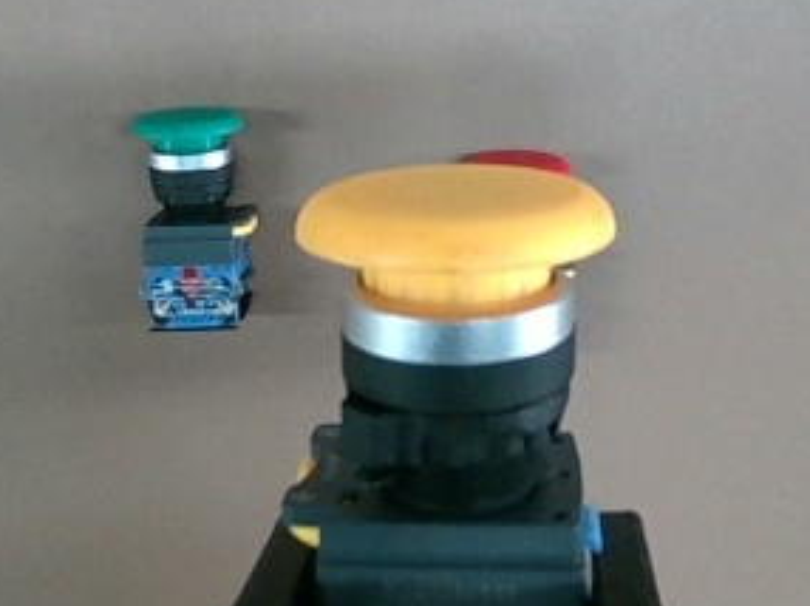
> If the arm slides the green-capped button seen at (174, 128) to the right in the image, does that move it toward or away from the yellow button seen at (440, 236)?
Toward.
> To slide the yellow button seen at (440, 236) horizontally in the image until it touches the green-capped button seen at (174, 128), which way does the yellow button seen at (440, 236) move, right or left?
Left.
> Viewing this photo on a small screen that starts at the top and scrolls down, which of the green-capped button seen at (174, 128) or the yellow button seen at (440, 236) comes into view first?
The green-capped button.
